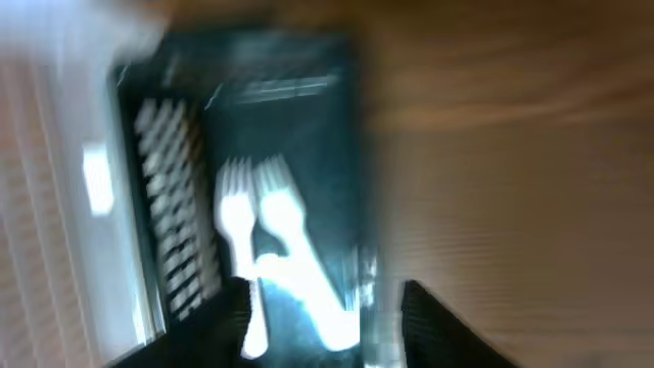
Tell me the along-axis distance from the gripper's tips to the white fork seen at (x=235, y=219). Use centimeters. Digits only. 14.3
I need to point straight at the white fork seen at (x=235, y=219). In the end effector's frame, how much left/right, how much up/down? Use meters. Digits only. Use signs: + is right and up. -0.067, -0.058
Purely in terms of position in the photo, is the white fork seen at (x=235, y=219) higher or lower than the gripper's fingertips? higher
